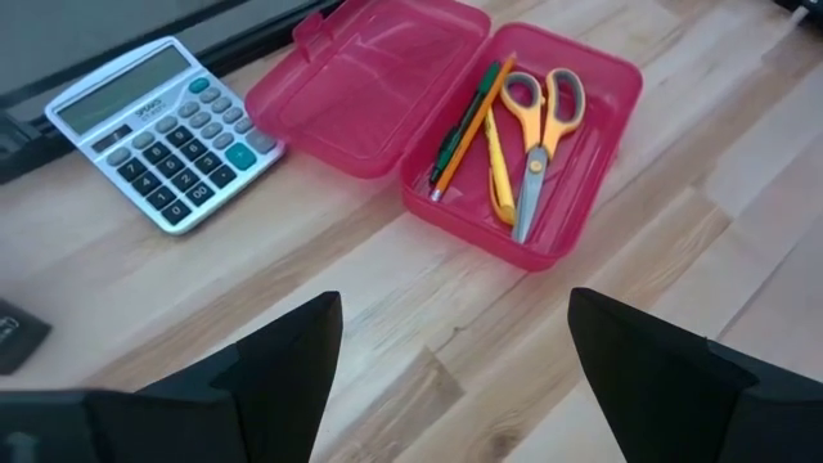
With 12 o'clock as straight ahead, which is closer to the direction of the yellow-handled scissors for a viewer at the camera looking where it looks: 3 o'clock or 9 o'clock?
3 o'clock
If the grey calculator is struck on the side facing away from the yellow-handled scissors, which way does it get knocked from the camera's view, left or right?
right
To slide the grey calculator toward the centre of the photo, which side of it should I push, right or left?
left
